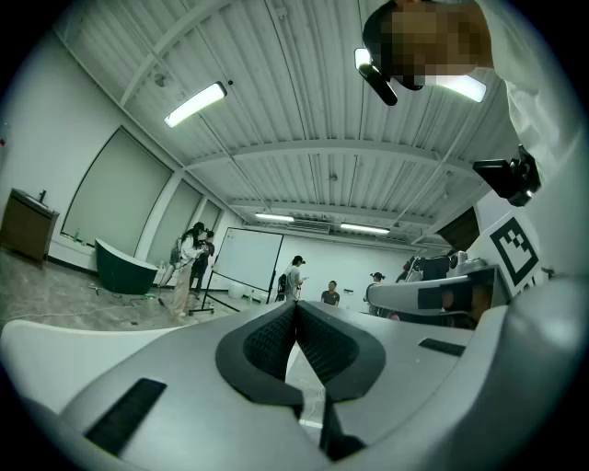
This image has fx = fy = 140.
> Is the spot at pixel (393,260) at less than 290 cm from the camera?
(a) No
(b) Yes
a
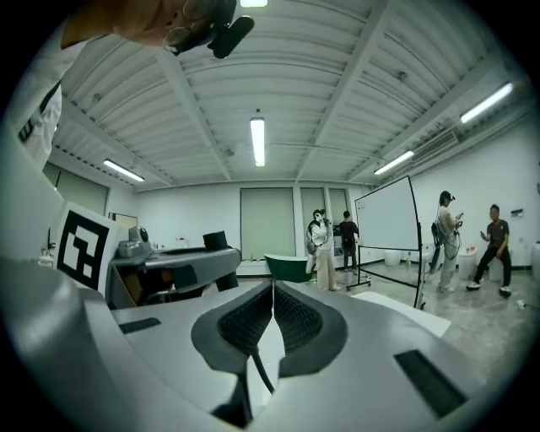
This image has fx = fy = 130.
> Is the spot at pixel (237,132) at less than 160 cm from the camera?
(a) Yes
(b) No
b
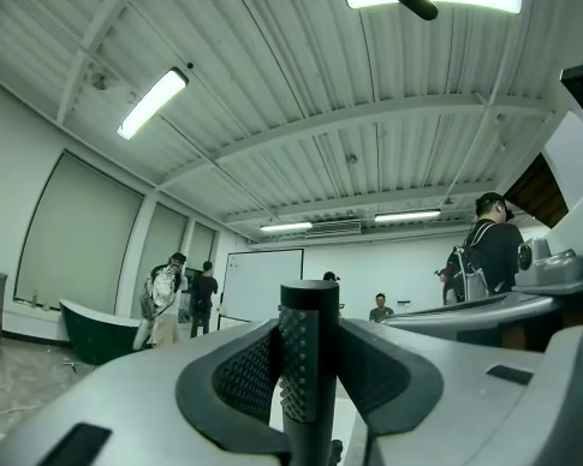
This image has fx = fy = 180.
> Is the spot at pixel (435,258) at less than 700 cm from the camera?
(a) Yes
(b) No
a
